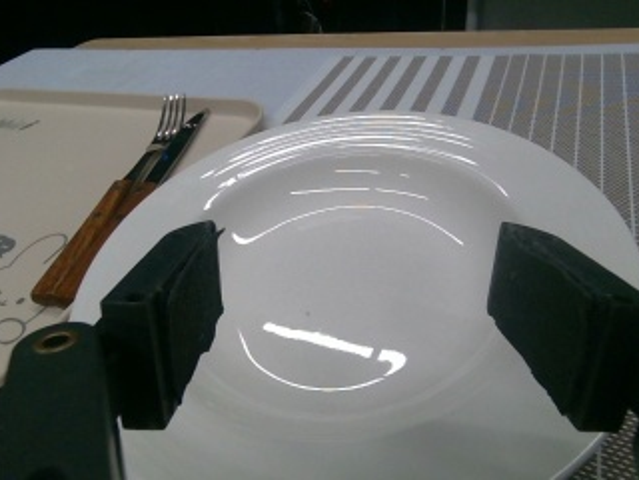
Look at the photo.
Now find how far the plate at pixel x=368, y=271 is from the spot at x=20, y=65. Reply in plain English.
The estimated distance from the plate at pixel x=368, y=271 to the spot at x=20, y=65 is 0.626 metres.
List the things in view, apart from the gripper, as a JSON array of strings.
["plate", "fork", "knife", "tray", "placemat", "table"]
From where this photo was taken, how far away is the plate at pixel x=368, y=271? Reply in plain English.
The plate at pixel x=368, y=271 is at a depth of 0.201 metres.
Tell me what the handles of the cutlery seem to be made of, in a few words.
Brown wood
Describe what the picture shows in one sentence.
A glossy white plate sits between two dark gripper fingers on a table, with a wooden-handled fork and knife on a beige tray to the left and a striped, woven-looking mat to the right.
